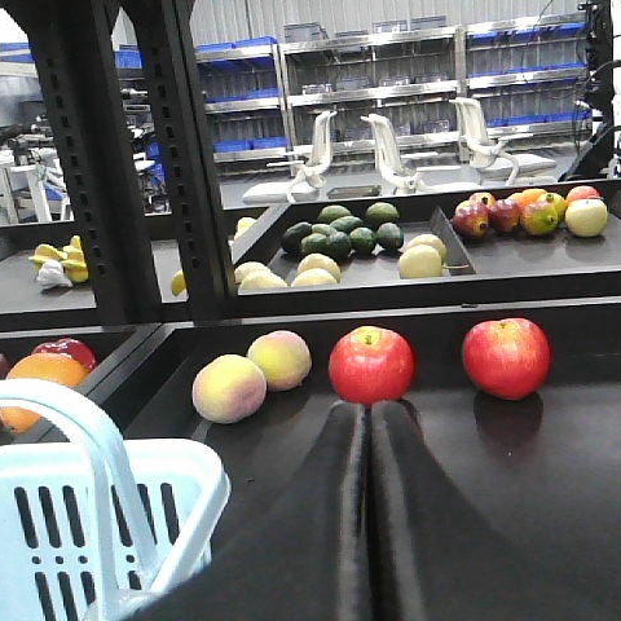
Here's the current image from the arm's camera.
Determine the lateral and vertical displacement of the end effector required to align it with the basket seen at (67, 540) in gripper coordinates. To center the basket seen at (67, 540) on the tool axis, the gripper moves 0.192 m to the left and 0.235 m down.
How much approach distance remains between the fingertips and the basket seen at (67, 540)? 0.240 m in the pointing direction.
